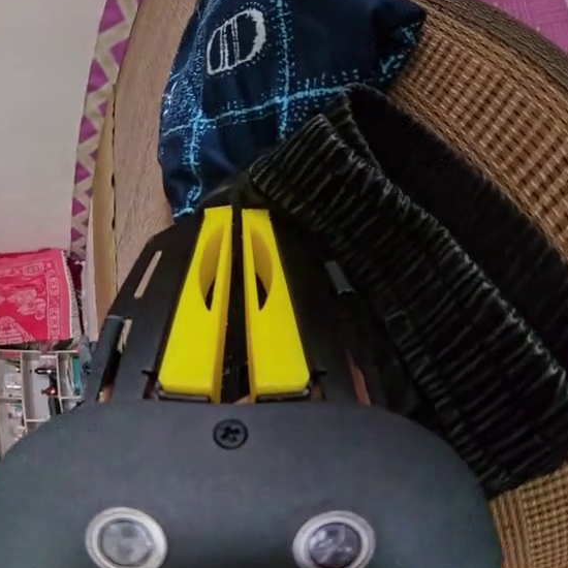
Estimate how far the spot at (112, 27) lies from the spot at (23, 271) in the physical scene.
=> 289.0 cm.
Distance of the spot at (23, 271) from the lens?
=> 255.3 cm.
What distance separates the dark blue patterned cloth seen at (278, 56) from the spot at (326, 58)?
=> 4.3 cm.
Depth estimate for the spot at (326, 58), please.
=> 13.7 cm.
